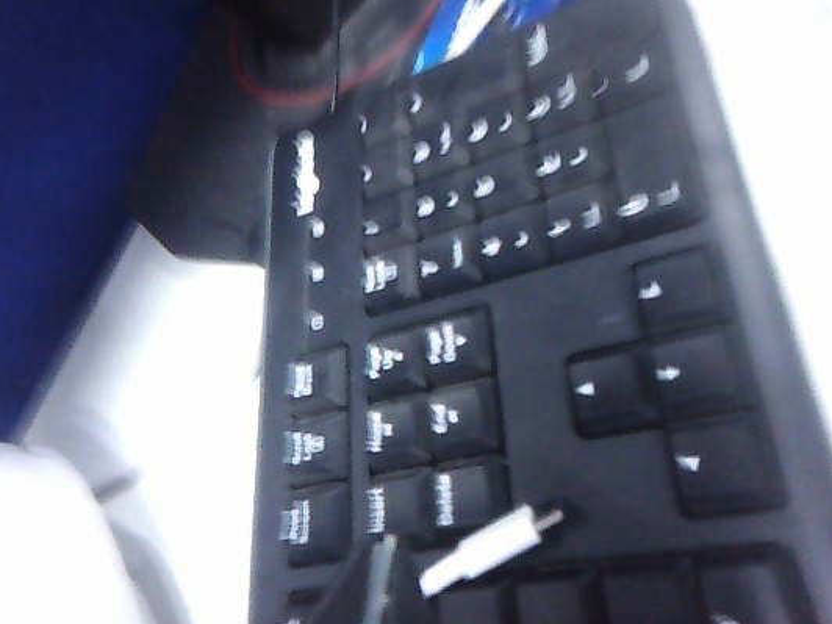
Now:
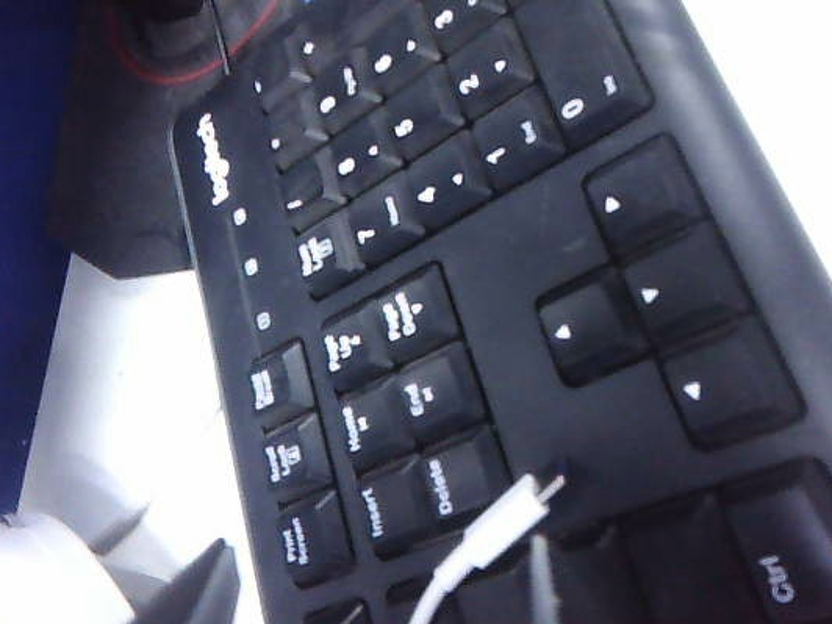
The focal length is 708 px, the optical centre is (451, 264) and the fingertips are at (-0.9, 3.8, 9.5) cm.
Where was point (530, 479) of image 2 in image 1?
[529, 509]
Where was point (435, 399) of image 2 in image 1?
[458, 422]
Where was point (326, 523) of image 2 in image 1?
[331, 511]
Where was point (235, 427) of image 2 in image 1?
[267, 410]
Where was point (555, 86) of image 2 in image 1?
[625, 186]
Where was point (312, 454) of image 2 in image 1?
[334, 446]
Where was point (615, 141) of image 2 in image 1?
[665, 242]
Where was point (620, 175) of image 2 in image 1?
[662, 270]
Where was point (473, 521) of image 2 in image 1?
[468, 536]
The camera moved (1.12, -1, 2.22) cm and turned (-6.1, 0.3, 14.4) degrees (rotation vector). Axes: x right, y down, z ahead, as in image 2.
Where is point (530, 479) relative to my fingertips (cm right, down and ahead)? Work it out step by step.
Match in image 1: (529, 509)
Lens distortion: small
With the camera's turn undone = (529, 509) rotated by (6.1, -0.3, -14.4) degrees = (571, 402)
Shift in y = 402 - 479 = -77 px
Pixels from centre = 402 - 264 = 138 px
Depth = (focal length * move down - pixels from centre * move ahead) / shift = (708 * (-1) - 138 * 2.22) / (-77) = (-708 - 306.36) / (-77) = -1014.36 / (-77) = 13.2 cm
Right of the camera = (x - centre x) * depth / focal length = (530 - 451) * 13.2 / 708 = 1.5 cm
Down from the camera = (y - centre y) * depth / focal length = (479 - 264) * 13.2 / 708 = 4.0 cm
From the fingertips = (right, down, depth) - fingertips = (1.5, 4.0, 13.2) - (-0.9, 3.8, 9.5) = (2.4, 0.2, 3.7) cm
Between the fingers? no
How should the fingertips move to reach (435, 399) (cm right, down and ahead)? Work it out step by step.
Match in image 1: (458, 422)
Lens distortion: small
With the camera's turn undone = (458, 422) rotated by (6.1, -0.3, -14.4) degrees = (483, 339)
Shift in y = 339 - 399 = -60 px
Pixels from centre = 339 - 264 = 75 px
Depth = (focal length * move down - pixels from centre * move ahead) / shift = (708 * (-1) - 75 * 2.22) / (-60) = (-708 - 166.5) / (-60) = -874.5 / (-60) = 14.6 cm
Right of the camera = (x - centre x) * depth / focal length = (435 - 451) * 14.6 / 708 = -0.3 cm
Down from the camera = (y - centre y) * depth / focal length = (399 - 264) * 14.6 / 708 = 2.8 cm
From the fingertips = (right, down, depth) - fingertips = (-0.3, 2.8, 14.6) - (-0.9, 3.8, 9.5) = (0.6, -1.0, 5.1) cm
Between the fingers? no
